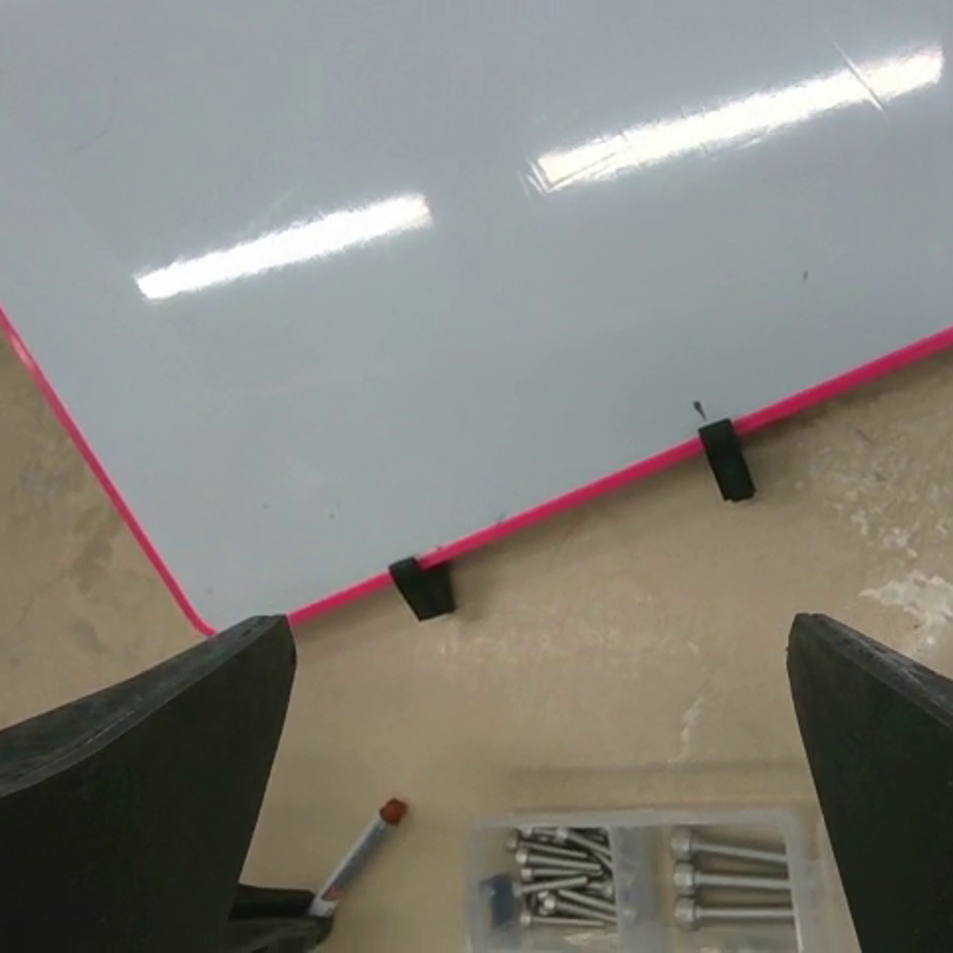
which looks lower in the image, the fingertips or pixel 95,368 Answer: The fingertips.
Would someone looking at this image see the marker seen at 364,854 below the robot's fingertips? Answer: Yes.
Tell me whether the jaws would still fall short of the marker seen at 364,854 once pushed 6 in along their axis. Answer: No.
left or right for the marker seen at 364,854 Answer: Left.
